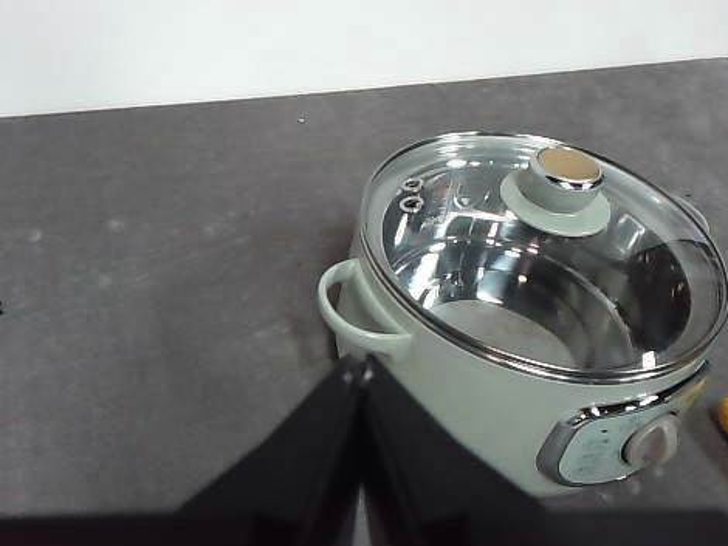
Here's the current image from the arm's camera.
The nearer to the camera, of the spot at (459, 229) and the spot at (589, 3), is the spot at (459, 229).
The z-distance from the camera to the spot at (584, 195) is 0.42 m.
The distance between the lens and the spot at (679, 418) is 0.42 m.
